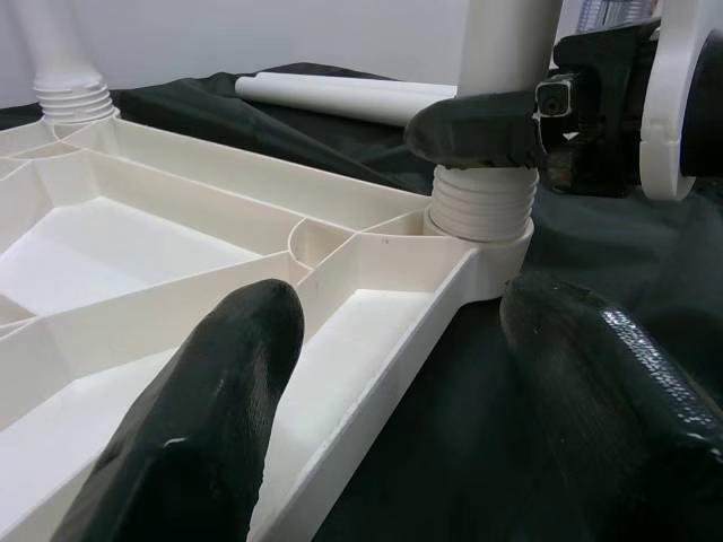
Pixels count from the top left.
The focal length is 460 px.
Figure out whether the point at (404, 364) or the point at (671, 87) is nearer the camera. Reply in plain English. The closer one is the point at (671, 87).
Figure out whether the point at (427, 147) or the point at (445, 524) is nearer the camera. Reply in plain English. The closer one is the point at (445, 524).
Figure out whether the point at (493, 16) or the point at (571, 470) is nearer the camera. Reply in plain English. The closer one is the point at (571, 470).
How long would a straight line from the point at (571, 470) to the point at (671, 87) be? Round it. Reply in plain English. Roughly 11 centimeters in a straight line.
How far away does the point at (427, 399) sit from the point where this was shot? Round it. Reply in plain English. I'd say 17 centimeters.
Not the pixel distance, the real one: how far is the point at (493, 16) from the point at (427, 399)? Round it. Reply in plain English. 15 centimeters
